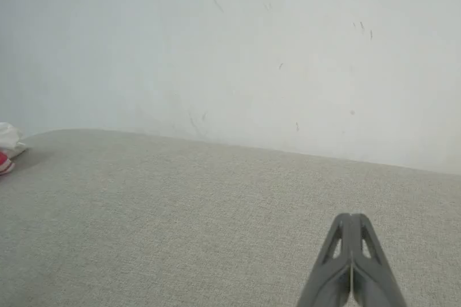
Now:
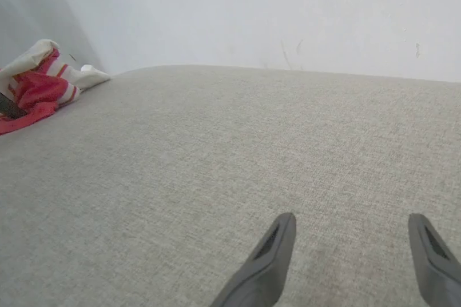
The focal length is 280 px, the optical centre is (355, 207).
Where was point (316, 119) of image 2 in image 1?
[223, 195]
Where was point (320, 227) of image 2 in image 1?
[229, 257]
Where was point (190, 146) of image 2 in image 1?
[144, 218]
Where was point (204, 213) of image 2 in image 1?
[167, 257]
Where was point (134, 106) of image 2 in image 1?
[81, 184]
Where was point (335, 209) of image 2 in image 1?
[236, 248]
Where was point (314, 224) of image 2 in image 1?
[226, 256]
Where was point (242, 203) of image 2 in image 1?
[188, 250]
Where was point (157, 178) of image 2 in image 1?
[129, 240]
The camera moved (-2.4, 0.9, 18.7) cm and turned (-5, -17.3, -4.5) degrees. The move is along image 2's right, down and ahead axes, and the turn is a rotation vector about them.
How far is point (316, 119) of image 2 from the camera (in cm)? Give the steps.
In image 1: (223, 195)
Lens distortion: small
Without the rotation = (223, 195) rotated by (5, 17.3, 4.5) degrees = (317, 166)
Disparity in y = 166 − 119 = 47 px
Pixels from centre = 166 − 207 = -41 px
Depth = (focal length × move down − pixels from centre × move ahead) / disparity = (280 × 0.9 − (-41) × 18.7) / 47 = (252 − (-766.7)) / 47 = 1018.7 / 47 = 21.7 cm
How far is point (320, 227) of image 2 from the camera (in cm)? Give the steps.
In image 1: (229, 257)
Lens distortion: small
Without the rotation = (229, 257) rotated by (5, 17.3, 4.5) degrees = (319, 223)
Disparity in y = 223 − 227 = -4 px, too small to triangulate
Depth ≈ 12.9 cm
